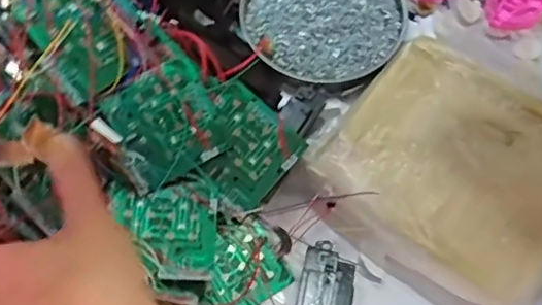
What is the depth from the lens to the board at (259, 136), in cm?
41.0
